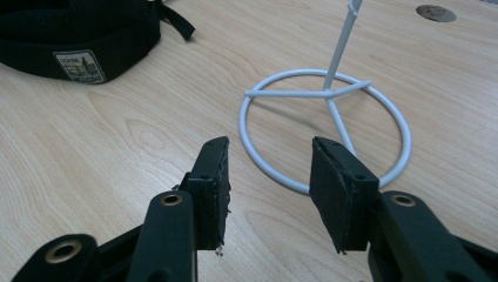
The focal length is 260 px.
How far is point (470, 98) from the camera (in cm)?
23.4
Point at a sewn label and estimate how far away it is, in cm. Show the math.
Position in the image: (79, 65)
Endpoints: (78, 51), (81, 82)
Span in the image = sqrt((81 - 78)^2 + (82 - 51)^2) = 31 px
Physical span: about 2.8 cm
Distance = focal length * physical span / span in the image = 260 * 2.8 / 31 = 23.5 cm
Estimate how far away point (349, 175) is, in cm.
7.4
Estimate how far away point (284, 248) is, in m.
0.148
